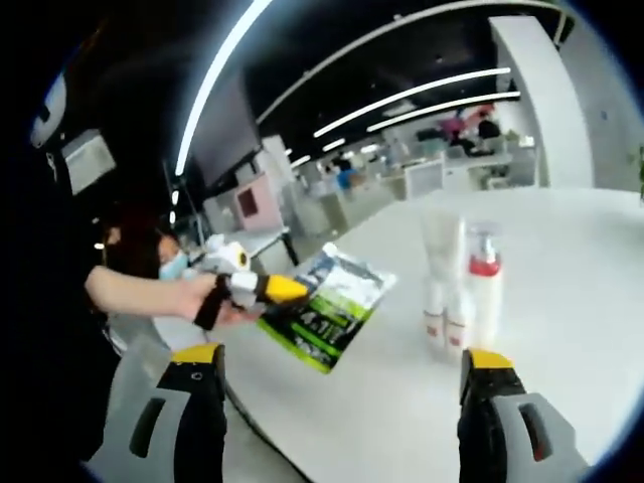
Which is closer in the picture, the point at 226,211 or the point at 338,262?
the point at 338,262

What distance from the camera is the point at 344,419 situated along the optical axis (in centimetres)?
20.7

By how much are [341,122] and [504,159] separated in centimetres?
392.7

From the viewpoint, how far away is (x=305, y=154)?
16.525ft

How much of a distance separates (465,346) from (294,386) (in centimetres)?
25.2

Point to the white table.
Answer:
(565, 263)

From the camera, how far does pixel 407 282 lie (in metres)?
0.442

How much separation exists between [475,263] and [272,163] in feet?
15.790

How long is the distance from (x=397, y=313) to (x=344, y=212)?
2.899 m

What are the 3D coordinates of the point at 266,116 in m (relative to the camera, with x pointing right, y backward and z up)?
(-1.355, -3.431, 2.668)

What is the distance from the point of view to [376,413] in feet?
0.661

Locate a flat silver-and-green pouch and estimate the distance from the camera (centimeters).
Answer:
(329,311), 24.5 centimeters

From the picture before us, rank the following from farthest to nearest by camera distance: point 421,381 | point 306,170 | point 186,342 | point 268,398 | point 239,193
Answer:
point 306,170 > point 239,193 > point 186,342 > point 268,398 > point 421,381

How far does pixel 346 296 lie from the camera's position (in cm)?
25.7

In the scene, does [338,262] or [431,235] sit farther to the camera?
[338,262]

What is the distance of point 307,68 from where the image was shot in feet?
7.517

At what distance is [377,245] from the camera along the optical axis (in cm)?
70.0

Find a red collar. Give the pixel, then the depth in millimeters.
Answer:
[483,270], 188 millimeters

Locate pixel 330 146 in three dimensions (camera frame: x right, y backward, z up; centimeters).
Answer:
(-11.2, -489.3, 263.7)

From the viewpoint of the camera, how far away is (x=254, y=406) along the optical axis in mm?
257
